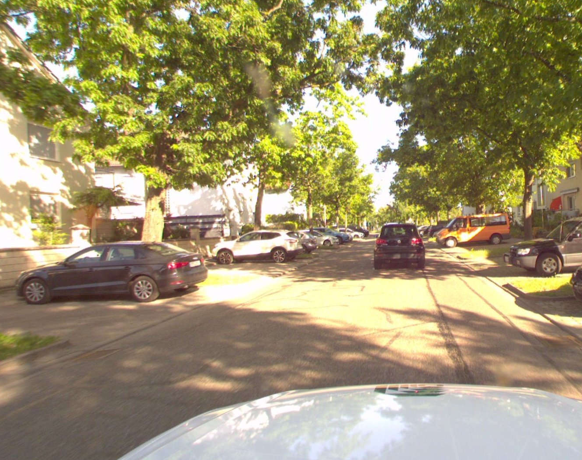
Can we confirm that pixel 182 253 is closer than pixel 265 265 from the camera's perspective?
Yes

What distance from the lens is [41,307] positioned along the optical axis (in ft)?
36.2

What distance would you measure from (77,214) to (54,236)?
3207 millimetres

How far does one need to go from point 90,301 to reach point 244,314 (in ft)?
17.3

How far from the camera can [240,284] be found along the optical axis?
1328 centimetres

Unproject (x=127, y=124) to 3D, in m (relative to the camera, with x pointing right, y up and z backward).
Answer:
(-4.27, 2.91, -13.36)

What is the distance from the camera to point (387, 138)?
3071 centimetres

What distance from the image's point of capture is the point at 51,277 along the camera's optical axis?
39.2 ft

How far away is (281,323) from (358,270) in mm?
7858

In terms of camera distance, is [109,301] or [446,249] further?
[446,249]

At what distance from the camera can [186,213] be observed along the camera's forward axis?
35.5m

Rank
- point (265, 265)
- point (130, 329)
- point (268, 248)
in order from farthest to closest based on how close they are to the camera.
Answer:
point (268, 248)
point (265, 265)
point (130, 329)

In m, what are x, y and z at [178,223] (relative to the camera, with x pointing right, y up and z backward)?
(-6.12, 0.36, -27.54)

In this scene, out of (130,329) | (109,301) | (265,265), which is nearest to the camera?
(130,329)

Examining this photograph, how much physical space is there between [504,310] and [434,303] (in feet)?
4.70

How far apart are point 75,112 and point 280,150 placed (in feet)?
51.5

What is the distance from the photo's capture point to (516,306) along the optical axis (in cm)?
706

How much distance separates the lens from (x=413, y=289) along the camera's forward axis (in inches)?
374

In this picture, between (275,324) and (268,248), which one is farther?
(268,248)

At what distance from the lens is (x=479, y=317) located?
6.33 m

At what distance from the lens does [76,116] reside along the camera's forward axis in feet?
29.3

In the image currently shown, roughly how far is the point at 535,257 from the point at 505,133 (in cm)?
900

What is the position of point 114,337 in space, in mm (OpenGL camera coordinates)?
(-2652, -1697, -7808)
